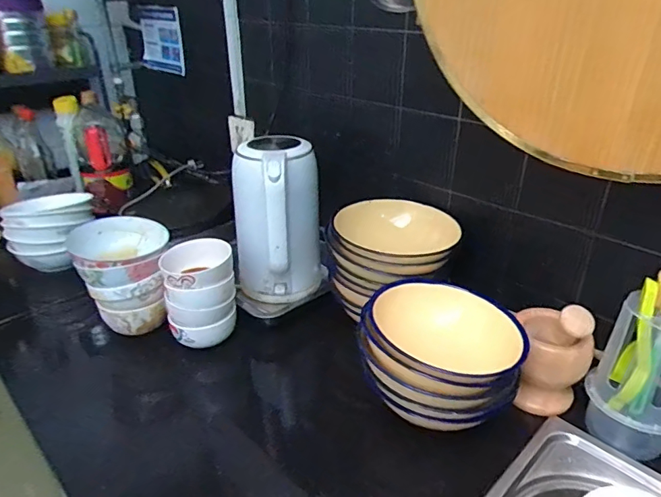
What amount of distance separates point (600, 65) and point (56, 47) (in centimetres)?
124.3

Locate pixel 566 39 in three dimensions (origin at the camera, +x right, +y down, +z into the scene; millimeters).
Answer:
(220, -195, 458)

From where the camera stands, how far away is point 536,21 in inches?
18.30

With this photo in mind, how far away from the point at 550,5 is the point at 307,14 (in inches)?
21.56

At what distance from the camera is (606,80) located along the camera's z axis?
45.4cm

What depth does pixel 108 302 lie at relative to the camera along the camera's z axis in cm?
72.9

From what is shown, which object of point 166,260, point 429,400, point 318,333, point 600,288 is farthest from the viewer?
point 318,333

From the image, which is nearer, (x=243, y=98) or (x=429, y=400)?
(x=429, y=400)

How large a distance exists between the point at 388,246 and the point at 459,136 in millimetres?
201

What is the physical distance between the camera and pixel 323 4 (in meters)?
0.846

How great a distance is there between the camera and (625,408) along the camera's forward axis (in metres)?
0.585

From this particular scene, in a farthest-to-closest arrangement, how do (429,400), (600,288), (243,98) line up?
1. (243,98)
2. (600,288)
3. (429,400)

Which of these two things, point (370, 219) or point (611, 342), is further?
point (370, 219)

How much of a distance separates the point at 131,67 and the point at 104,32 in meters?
0.112

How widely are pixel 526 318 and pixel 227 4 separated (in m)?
0.832

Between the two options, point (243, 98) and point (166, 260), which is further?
point (243, 98)

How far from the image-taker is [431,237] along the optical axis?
0.725 meters

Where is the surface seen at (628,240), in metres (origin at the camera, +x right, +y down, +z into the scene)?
(0.376, -0.011, 0.620)

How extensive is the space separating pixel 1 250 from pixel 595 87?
3.351ft

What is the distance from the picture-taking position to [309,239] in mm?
870

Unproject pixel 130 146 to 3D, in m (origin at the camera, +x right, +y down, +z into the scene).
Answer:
(-0.519, -0.265, 1.273)

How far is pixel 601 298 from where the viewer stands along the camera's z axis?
2.121 ft

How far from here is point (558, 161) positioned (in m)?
0.508
